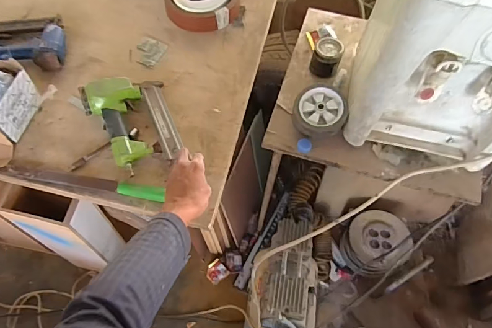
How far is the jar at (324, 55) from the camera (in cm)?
89.8
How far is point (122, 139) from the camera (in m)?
0.710
